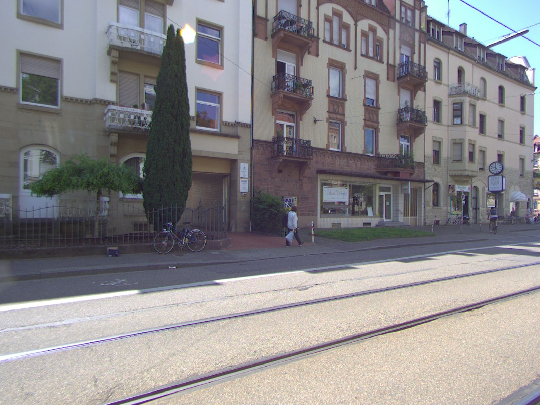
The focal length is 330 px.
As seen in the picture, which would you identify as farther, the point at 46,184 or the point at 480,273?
the point at 46,184

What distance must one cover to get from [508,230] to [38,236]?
2832cm

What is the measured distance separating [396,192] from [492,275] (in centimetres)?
1942

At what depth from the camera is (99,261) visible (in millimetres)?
8477

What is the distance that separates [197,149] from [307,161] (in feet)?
22.1

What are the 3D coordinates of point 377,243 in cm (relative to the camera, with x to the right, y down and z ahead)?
(451, 167, 1390)

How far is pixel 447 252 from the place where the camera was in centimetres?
1145

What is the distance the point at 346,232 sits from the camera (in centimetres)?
1645

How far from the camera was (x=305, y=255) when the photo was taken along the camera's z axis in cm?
1039

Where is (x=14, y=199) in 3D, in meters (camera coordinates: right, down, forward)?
(-10.26, -0.12, 13.45)

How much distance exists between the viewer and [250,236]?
593 inches

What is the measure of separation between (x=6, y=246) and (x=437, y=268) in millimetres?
10916

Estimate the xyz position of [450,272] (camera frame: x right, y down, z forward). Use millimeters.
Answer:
(4290, 1595, 7858)

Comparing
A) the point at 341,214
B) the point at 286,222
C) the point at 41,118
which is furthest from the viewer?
the point at 341,214

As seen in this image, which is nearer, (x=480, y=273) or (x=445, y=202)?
(x=480, y=273)

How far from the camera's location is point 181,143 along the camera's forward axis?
11423 mm

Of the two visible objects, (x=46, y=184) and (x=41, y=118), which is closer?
(x=46, y=184)

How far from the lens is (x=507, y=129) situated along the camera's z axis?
36.1 metres

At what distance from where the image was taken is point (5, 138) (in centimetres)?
1332

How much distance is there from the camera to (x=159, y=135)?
433 inches

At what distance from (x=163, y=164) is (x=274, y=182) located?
381 inches

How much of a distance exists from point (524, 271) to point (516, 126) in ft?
125

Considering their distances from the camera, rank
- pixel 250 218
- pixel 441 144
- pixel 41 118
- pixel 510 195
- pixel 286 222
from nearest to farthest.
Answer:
1. pixel 286 222
2. pixel 41 118
3. pixel 250 218
4. pixel 441 144
5. pixel 510 195
